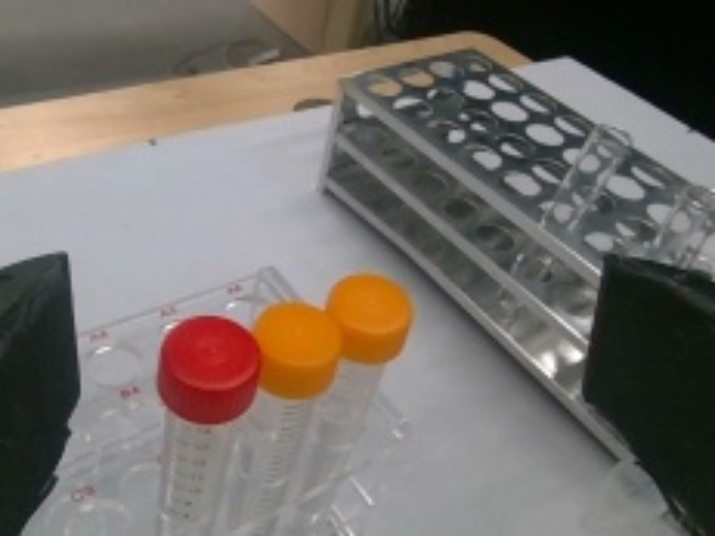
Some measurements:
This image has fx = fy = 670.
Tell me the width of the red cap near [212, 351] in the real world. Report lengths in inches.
0.8

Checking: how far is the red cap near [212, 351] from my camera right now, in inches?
5.4

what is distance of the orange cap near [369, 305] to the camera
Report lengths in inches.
6.3

